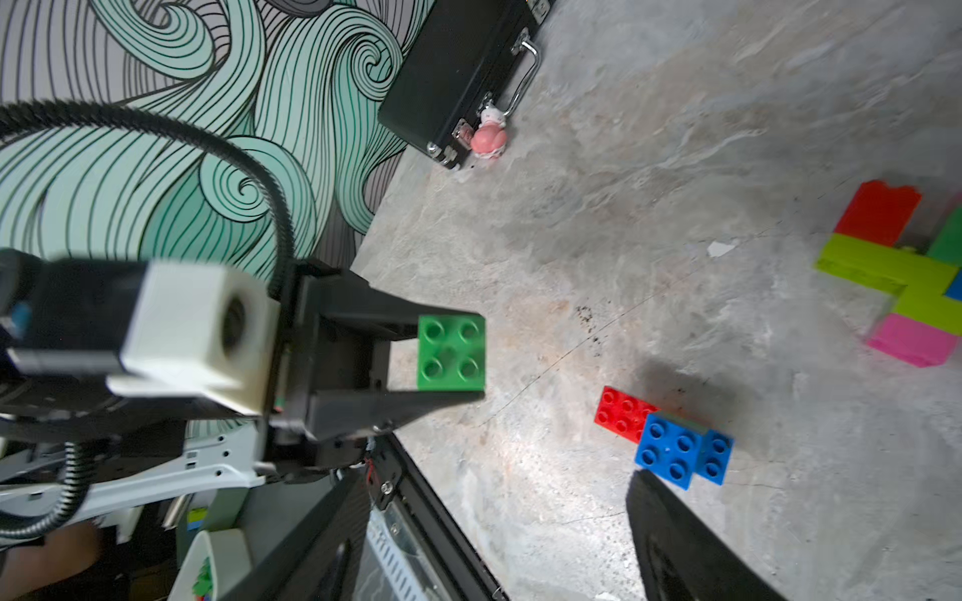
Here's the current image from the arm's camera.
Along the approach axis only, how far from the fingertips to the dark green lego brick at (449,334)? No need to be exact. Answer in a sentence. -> The dark green lego brick at (449,334) lies ahead of the gripper tips, along the gripper axis, by 7 cm.
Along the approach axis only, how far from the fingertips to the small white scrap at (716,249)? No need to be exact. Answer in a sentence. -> The small white scrap at (716,249) lies ahead of the gripper tips, along the gripper axis, by 25 cm.
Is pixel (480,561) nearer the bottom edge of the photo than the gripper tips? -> Yes.
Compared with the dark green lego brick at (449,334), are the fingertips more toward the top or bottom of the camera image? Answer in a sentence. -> The fingertips are nearer the bottom of the camera image than the dark green lego brick at (449,334).
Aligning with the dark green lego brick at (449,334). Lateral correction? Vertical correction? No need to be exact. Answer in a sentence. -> The sideways and vertical offset from the gripper's axis to the dark green lego brick at (449,334) is 2 cm left and 0 cm up.
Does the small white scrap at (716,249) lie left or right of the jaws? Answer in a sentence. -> Horizontally, the small white scrap at (716,249) is offset from the gripper to the right.
